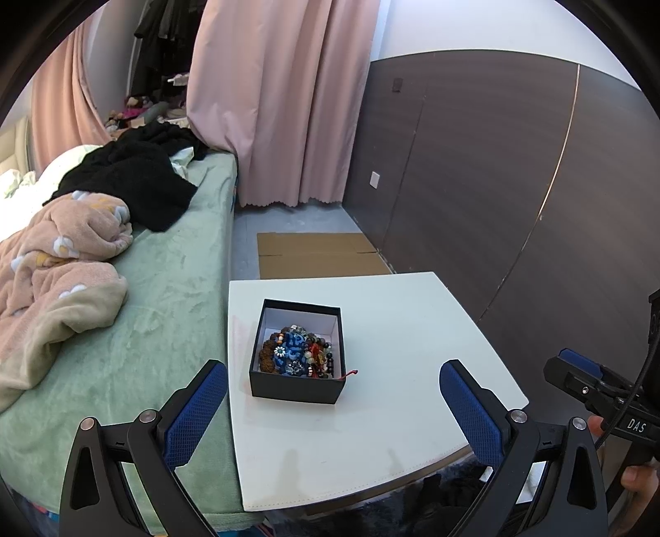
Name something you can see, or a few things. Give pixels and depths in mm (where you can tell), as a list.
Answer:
- green bed (165,289): 375 mm
- black box (298,351): 298 mm
- thin red cord (349,373)
- white table (396,331): 403 mm

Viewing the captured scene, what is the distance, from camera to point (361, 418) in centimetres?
27.8

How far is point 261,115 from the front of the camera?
116.4 cm

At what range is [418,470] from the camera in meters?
0.227

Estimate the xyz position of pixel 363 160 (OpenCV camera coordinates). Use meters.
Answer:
(0.203, -0.827, 1.511)

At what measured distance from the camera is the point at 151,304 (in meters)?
0.343

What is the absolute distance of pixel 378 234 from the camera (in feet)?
4.670

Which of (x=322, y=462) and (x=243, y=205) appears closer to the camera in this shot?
(x=322, y=462)

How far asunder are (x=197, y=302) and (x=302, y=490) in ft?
1.033

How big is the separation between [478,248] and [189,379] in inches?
35.22

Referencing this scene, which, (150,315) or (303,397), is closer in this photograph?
(303,397)

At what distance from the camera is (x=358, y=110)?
4.598 feet

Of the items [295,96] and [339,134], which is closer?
[295,96]

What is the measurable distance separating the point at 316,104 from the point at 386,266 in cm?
107.9

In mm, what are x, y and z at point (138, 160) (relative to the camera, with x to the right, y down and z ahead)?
(-589, -387, 532)

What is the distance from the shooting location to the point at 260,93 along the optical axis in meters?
1.077

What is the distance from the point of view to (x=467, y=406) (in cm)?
7.6

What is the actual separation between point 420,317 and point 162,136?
1247mm
